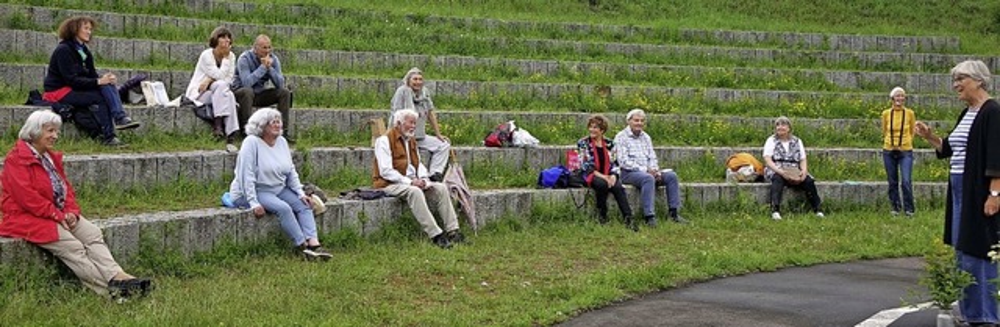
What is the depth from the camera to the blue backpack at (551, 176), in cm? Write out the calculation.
Edges: (538, 176), (568, 176)
Real size across the line of sight ≈ 32.2 cm
Apparent size = 568 − 538 = 30 px
Focal length ≈ 1250 px
Depth = focal length × real size ÷ apparent size = 1250 × 32.2 ÷ 30 = 1341.7 cm
